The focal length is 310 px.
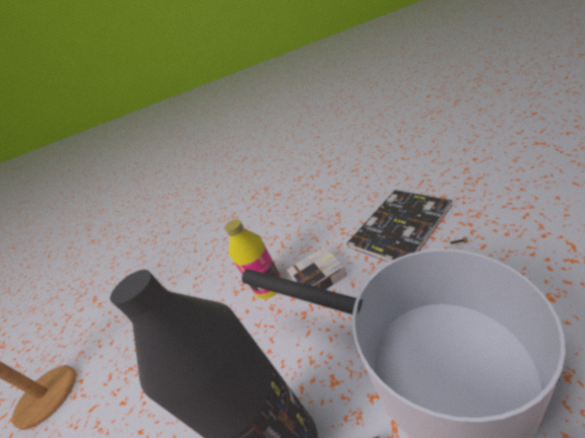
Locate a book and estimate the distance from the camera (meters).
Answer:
(400, 225), 0.604 meters

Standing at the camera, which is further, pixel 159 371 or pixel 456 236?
pixel 456 236

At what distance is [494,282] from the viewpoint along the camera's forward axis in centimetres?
37.6

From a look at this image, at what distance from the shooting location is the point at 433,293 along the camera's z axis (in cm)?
44.7

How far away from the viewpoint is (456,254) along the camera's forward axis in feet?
1.277

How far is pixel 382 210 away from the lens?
0.659 m

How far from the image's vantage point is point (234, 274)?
684mm

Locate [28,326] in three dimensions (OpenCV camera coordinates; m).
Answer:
(-0.655, 0.269, 0.797)

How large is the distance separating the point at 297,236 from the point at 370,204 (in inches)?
7.31

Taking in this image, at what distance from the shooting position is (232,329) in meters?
0.256

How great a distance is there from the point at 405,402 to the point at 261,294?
0.348 metres

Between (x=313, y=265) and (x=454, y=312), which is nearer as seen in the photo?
(x=454, y=312)

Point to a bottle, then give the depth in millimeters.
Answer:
(250,254), 530 millimeters

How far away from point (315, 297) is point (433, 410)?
187 mm

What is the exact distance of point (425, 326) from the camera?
0.441 meters

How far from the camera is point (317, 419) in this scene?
402 mm

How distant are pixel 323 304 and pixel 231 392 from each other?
175 mm

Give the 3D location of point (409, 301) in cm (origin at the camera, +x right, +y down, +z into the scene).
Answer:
(17.5, 12.3, 45.7)

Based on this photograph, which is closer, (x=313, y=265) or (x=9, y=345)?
(x=313, y=265)
